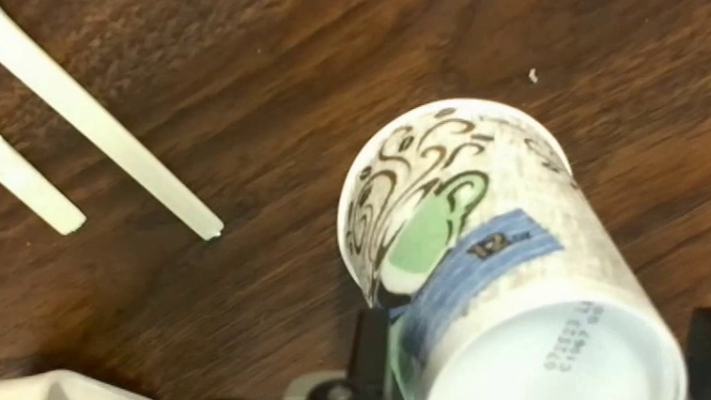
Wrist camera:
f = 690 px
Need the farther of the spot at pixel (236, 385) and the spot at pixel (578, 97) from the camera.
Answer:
The spot at pixel (236, 385).
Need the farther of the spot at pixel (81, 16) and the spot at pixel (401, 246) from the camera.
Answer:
The spot at pixel (81, 16).
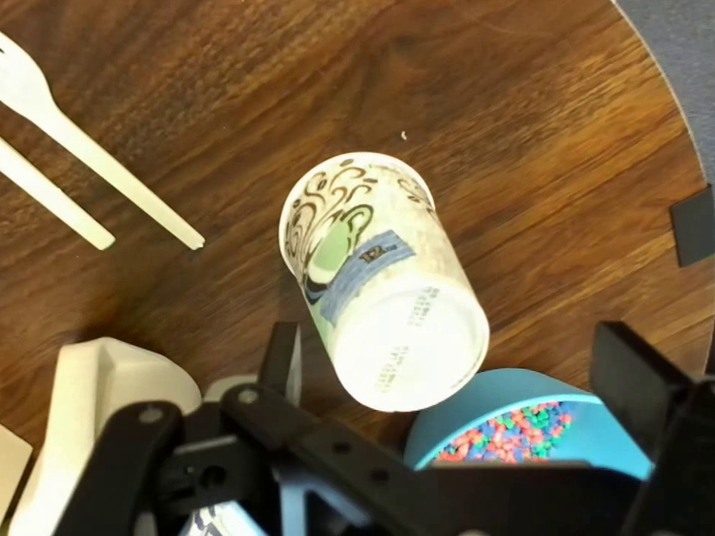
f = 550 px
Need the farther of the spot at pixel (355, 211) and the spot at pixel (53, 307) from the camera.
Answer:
The spot at pixel (53, 307).
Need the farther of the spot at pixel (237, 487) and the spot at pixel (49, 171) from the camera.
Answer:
The spot at pixel (49, 171).
